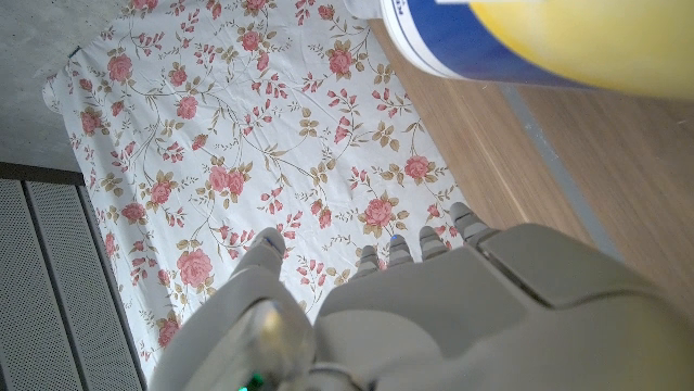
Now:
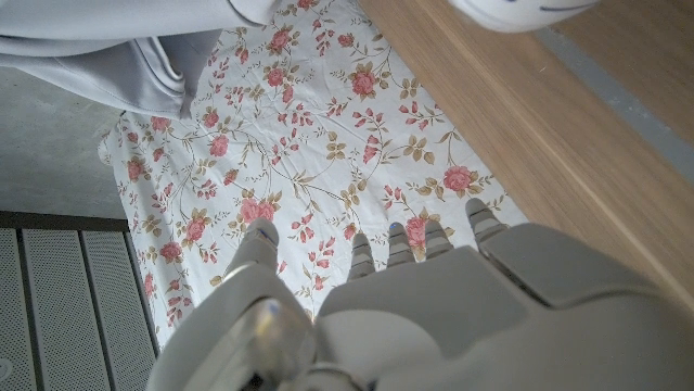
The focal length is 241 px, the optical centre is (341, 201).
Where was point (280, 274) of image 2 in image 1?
[248, 242]
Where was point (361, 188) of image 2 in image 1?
[330, 167]
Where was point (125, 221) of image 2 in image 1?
[78, 174]
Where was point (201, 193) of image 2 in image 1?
[167, 156]
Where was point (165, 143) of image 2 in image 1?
[125, 97]
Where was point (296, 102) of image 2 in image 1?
[271, 72]
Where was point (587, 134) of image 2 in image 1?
[510, 148]
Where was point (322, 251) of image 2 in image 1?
[289, 223]
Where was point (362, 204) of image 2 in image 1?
[330, 183]
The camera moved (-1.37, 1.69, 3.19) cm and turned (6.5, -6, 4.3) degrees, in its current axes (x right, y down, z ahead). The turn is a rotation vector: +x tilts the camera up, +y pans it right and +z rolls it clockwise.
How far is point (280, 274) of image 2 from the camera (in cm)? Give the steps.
Match in image 1: (248, 242)
Lens distortion: small
Without the rotation = (248, 242) rotated by (-6.5, 6, -4.3) degrees = (278, 275)
Shift in x = 278 - 280 = -2 px, too small to triangulate
Estimated depth: about 53.5 cm
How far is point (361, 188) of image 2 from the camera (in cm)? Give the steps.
Match in image 1: (330, 167)
Lens distortion: small
Without the rotation = (330, 167) rotated by (-6.5, 6, -4.3) degrees = (354, 195)
Shift in x = 354 - 361 = -7 px, too small to triangulate
Estimated depth: about 51.6 cm
